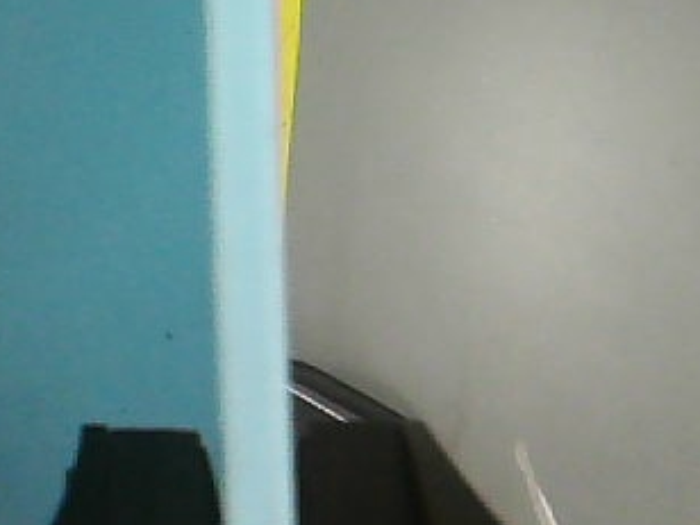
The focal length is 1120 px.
The depth of pixel 280,457 is 93mm.
Pixel 344,469 is at a depth of 106mm.
Checking pixel 430,487 against pixel 198,30, the farther from the camera turns out to be pixel 198,30.
The additional distance from the camera to pixel 151,246, beyond pixel 246,464, is 99mm.
The range from the camera to pixel 19,421 is 189mm.
